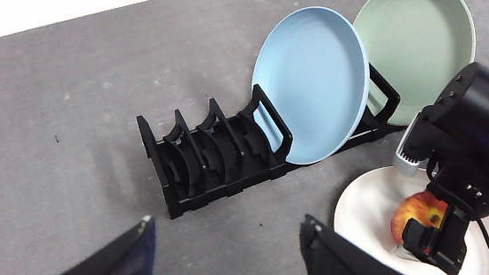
fingertip-to-light blue plate at 311,87 distance:
44.0 cm
the rack at 214,153 depth estimate:
56.2 cm
side shift to align with the rack at 214,153:
Left by 2.3 cm
